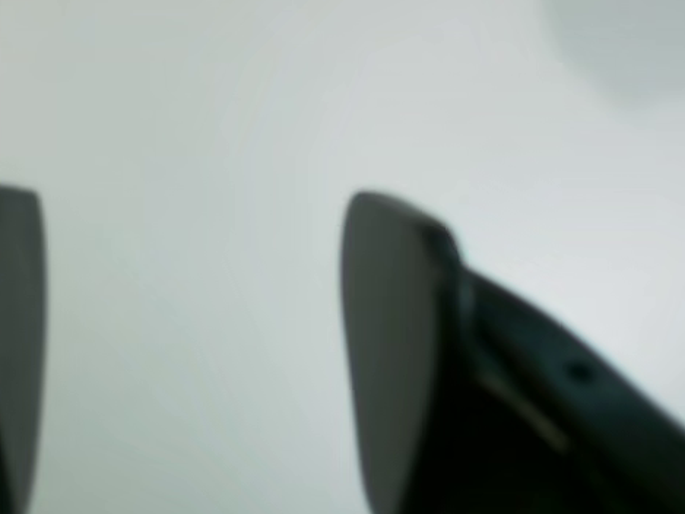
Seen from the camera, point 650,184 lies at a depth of 27.6 cm.
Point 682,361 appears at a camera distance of 25.8 cm.
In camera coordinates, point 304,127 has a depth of 23.8 cm.
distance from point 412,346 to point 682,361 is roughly 19.3 cm
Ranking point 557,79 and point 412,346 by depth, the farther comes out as point 557,79.
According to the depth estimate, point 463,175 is 25.2 cm from the camera.
